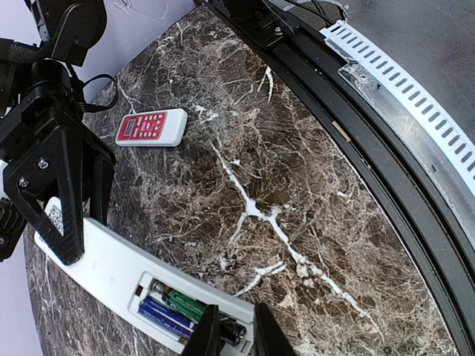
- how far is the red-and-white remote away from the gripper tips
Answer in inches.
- About 11.7 inches.
